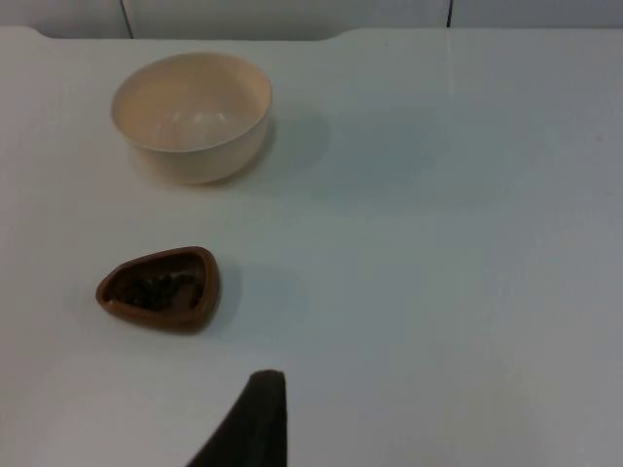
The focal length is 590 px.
Operator: When you look at this picture and think about how far things are from the camera, which would you say is nearer, the spot at [282, 166] or the spot at [405, 306]? Return JSON.
Robot: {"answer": "spot at [405, 306]"}
Operator: How far is the spot at [596, 114] away from the spot at [68, 199]? Use m. Return JSON.
Robot: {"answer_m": 0.521}
Operator: Compute the depth of the spot at [68, 199] in camera coordinates. Use m. Return JSON.
Robot: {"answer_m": 0.558}
Operator: Which one is closer up, the spot at [596, 114] or the spot at [329, 305]? Return JSON.
Robot: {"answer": "spot at [329, 305]"}
